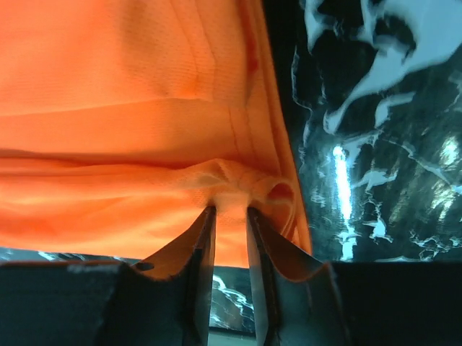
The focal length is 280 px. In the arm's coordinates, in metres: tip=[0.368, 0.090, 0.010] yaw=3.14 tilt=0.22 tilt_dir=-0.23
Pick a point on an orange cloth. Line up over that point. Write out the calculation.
Orange cloth: pixel (141, 117)
Going straight down, the gripper lands at: (230, 212)
Error right in the picture ~ -0.036 m
Error up in the picture ~ 0.056 m
Picture right, in the arm's axes = (cos(yaw), sin(yaw)) = (cos(3.14), sin(3.14)) = (-1.000, 0.002)
Picture up, in the arm's axes = (-sin(yaw), cos(yaw)) = (-0.002, -1.000)
Move = error right * picture right + error up * picture up = -0.036 * (-1.000, 0.002) + 0.056 * (-0.002, -1.000) = (0.036, -0.056) m
Goal = tip + move = (0.368, 0.090) + (0.036, -0.056) = (0.404, 0.034) m
Distance to move = sqrt(0.036**2 + (-0.056)**2) = 0.067 m
Lined up to begin with (within 0.02 m)? 0.067 >= 0.02, so no
